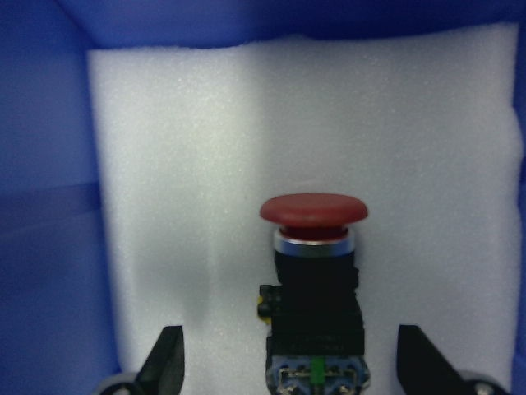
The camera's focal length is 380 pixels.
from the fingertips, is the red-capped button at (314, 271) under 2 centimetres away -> no
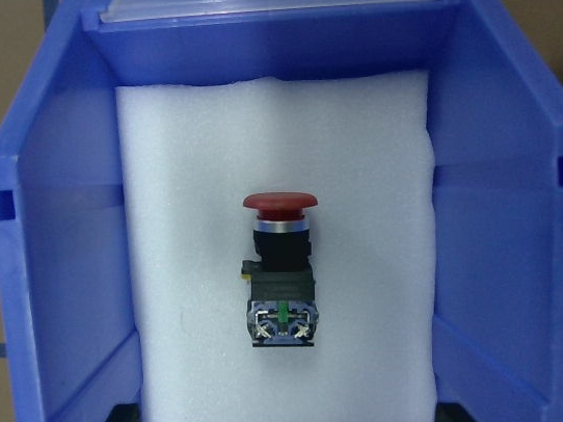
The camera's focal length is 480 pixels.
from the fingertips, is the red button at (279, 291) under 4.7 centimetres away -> no
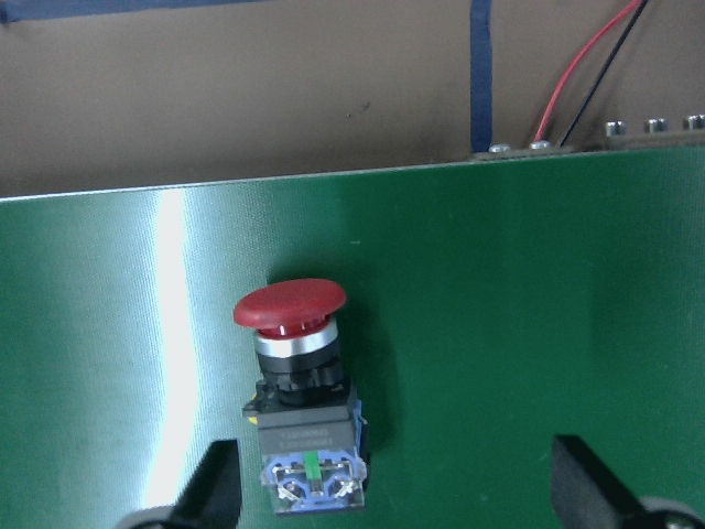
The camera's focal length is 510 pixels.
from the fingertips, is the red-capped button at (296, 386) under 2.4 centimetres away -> no
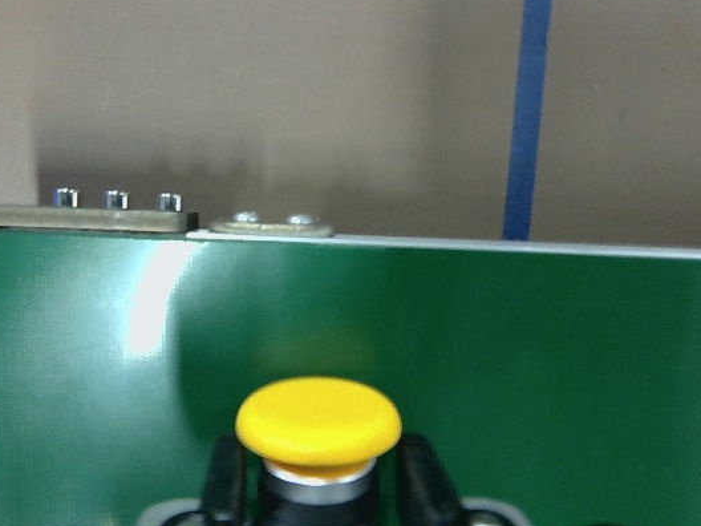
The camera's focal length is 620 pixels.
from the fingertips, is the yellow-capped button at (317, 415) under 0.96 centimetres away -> no
